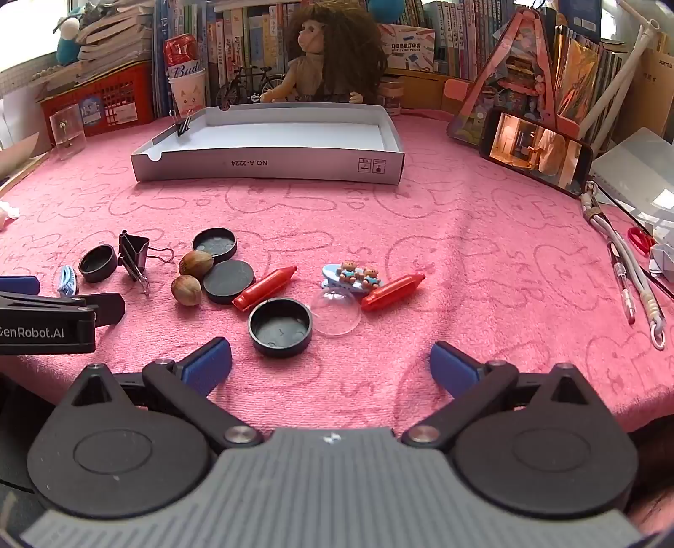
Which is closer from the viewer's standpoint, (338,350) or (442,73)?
(338,350)

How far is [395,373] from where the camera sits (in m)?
0.152

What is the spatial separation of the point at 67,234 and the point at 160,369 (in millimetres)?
283

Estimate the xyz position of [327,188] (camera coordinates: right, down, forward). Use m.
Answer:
(-0.005, -0.077, 0.296)

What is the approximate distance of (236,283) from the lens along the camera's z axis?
7.39 inches

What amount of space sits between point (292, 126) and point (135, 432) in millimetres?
478

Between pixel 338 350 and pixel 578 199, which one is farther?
pixel 578 199

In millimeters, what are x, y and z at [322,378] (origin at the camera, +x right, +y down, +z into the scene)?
(-5, 54, 149)

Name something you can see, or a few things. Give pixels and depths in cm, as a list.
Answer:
- rigid black cap [280,327]: 16.8 cm

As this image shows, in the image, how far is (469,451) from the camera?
48 millimetres

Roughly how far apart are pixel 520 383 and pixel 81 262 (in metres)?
0.280

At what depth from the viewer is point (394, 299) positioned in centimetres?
18.4

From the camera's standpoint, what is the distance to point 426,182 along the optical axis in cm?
31.9

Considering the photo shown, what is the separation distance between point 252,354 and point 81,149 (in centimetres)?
65.0

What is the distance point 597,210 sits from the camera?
28.1 centimetres

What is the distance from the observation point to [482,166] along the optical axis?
1.234 ft

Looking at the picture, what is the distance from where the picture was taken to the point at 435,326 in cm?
17.4

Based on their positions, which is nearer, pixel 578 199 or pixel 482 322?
pixel 482 322
